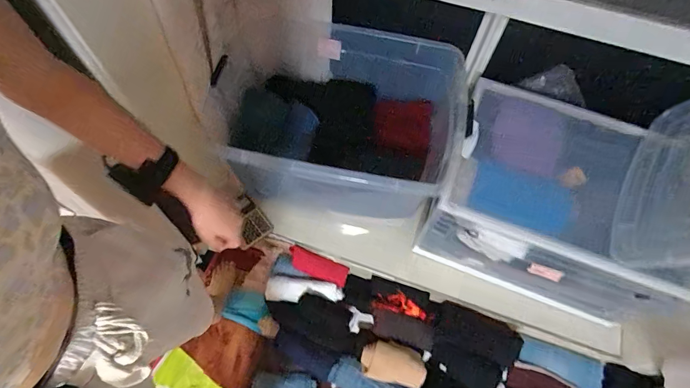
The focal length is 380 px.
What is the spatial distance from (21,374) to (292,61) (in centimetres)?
117.8

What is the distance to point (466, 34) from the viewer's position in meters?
1.194

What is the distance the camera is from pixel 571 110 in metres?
1.130

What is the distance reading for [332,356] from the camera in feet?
3.895

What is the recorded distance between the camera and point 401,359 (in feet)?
3.637

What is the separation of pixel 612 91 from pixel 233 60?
3.707 ft

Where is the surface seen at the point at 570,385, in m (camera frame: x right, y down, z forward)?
(0.701, 0.594, 1.171)

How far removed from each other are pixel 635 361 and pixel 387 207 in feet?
2.747

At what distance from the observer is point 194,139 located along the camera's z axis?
3.327 ft

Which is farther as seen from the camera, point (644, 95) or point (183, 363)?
point (183, 363)

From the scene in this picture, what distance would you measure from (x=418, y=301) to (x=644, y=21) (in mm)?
978

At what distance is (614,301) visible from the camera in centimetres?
99.2

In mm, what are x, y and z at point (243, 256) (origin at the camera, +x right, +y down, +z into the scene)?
(-389, 239, 1439)

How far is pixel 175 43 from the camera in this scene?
2.844 ft

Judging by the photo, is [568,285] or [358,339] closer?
[568,285]

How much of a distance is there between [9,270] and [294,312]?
108.8 centimetres

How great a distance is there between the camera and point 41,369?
1.188ft

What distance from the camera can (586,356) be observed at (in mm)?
1165

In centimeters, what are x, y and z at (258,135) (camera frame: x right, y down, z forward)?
(-29.5, -19.7, 128.0)

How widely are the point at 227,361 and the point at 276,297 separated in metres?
0.278

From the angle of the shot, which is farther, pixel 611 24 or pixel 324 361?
pixel 324 361
